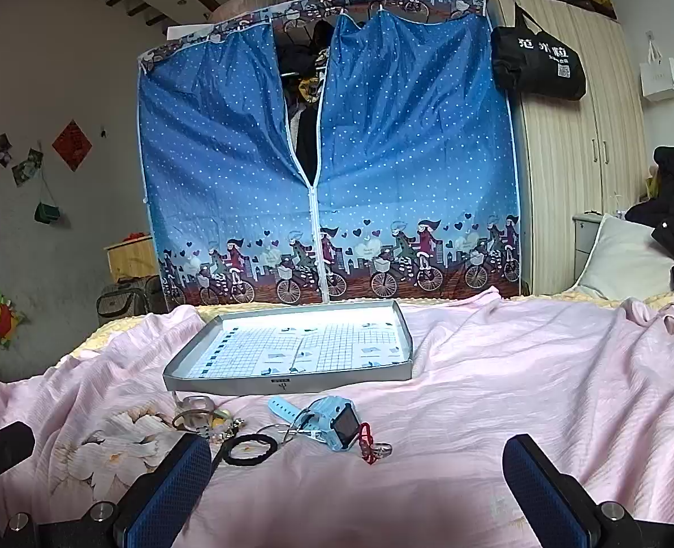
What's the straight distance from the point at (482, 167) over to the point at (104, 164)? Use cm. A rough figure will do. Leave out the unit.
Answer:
278
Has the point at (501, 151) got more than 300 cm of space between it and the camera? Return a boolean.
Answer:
False
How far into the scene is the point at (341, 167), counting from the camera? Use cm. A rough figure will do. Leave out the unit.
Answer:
125
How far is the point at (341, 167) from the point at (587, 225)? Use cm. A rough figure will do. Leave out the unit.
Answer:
97
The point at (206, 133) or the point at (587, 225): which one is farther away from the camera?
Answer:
point at (206, 133)
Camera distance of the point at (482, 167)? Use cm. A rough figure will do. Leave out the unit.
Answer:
116
